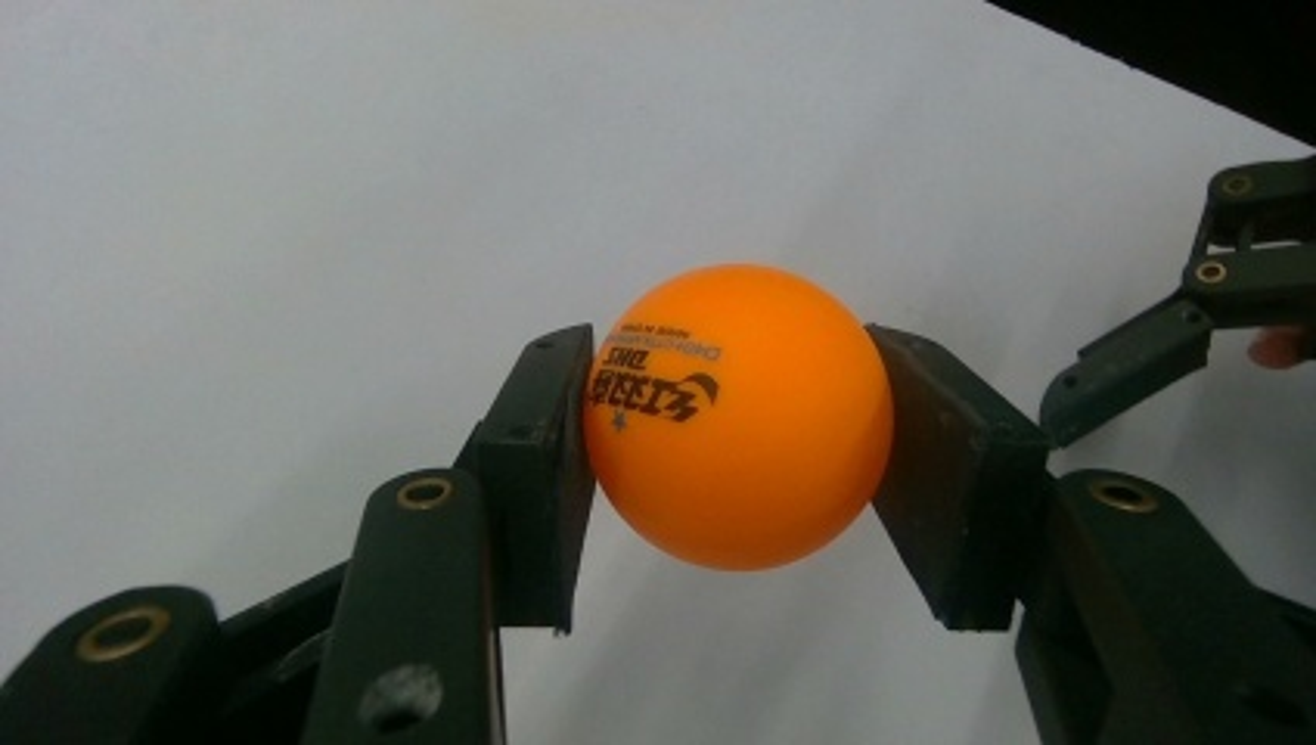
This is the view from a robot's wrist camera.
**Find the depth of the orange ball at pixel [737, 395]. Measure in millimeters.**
Roughly 69 mm.

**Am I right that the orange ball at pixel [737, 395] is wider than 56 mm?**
Nope.

